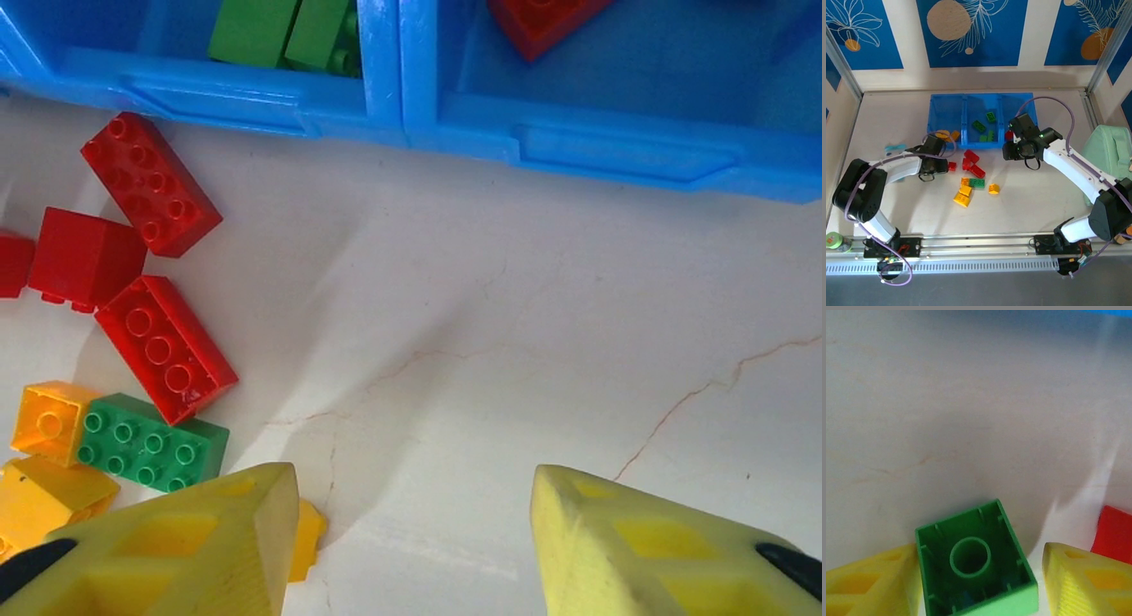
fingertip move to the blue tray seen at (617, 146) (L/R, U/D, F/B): Right: 6.9 cm / up: 4.4 cm / forward: 11.2 cm.
